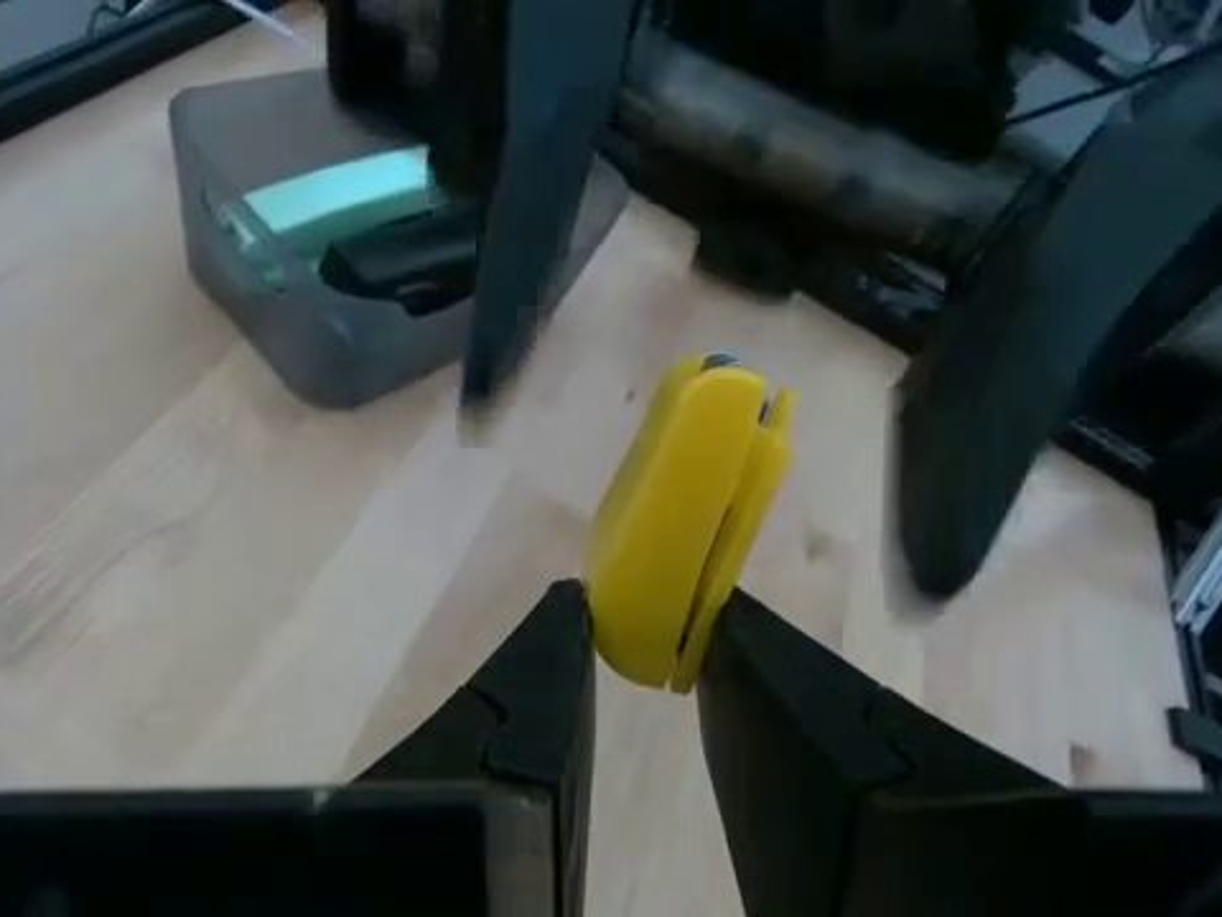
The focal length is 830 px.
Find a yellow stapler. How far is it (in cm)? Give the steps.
Location: (632, 648)
Edge pixels: (614, 668), (747, 368)
Span in pixels = √((747 − 614)² + (668 − 368)²) = 328 px
Real span ≈ 3.8 cm
Distance = focal length × real span ÷ span in pixels = 830 × 3.8 ÷ 328 = 9.6 cm
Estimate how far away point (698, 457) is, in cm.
9.1
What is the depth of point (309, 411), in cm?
37.8
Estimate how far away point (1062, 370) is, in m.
0.10
